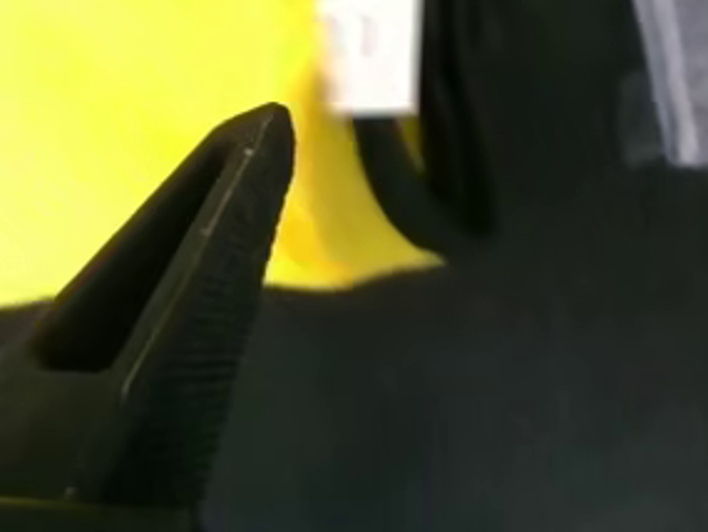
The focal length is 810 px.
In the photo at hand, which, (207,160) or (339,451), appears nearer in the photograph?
(207,160)

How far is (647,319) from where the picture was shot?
0.805ft

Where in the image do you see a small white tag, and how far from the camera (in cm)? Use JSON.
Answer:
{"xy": [368, 41], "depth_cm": 13.1}

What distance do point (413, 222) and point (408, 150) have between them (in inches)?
0.53

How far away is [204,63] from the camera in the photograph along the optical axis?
174 millimetres

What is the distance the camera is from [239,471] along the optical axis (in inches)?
10.03

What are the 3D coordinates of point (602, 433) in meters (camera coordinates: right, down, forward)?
(0.084, 0.057, 0.264)

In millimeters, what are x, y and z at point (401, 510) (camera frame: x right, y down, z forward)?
(17, 80, 269)

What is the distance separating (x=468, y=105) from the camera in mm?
210

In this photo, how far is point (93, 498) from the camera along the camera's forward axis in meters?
0.074

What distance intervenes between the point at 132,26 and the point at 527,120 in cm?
10.1

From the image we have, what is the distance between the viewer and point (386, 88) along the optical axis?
0.131m

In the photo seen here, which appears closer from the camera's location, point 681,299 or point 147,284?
point 147,284

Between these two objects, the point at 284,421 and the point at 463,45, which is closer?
the point at 463,45

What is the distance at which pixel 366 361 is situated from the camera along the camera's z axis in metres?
0.242

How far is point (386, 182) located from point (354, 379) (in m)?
0.114

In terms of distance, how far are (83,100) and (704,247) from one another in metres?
0.176

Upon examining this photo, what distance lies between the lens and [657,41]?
202mm
